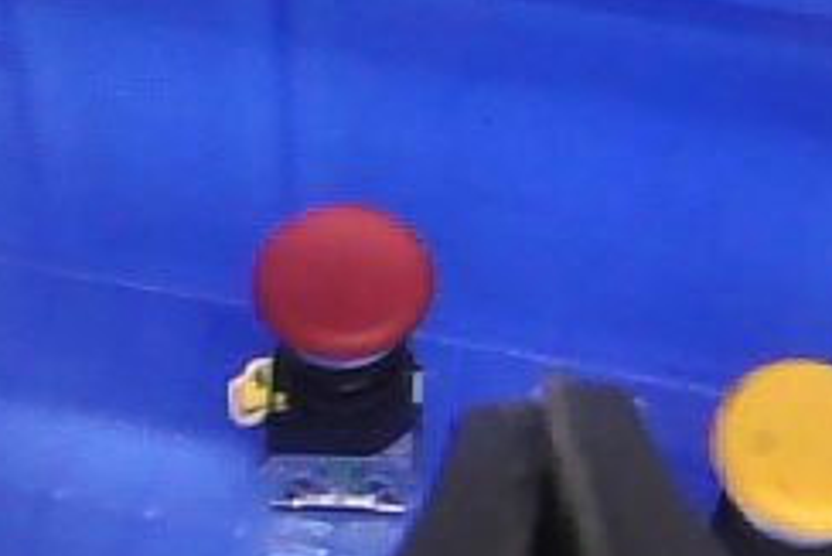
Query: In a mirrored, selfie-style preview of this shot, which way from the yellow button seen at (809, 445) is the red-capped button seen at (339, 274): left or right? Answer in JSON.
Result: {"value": "right"}
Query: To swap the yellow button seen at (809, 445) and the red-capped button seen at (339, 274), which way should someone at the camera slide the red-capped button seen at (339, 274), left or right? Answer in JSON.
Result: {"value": "right"}
